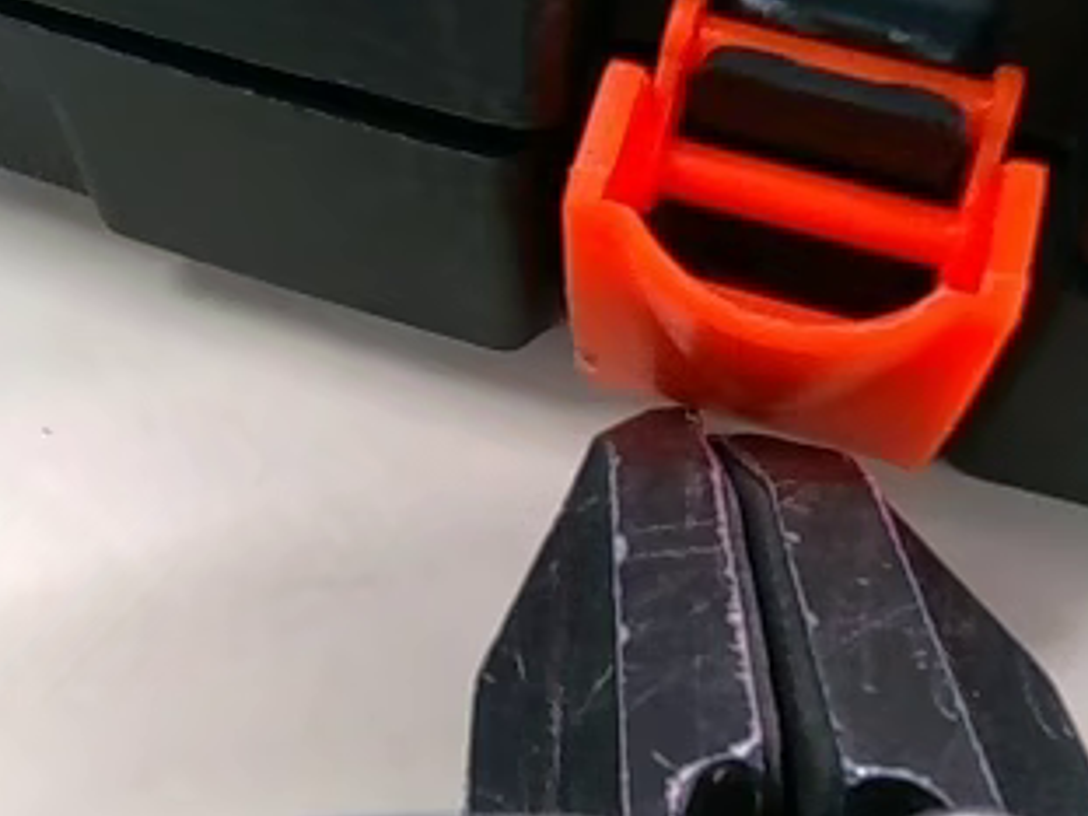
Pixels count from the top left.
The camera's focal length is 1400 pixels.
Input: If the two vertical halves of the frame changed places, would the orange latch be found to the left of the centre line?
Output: Yes.
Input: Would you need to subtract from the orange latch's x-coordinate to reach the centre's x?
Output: Yes.
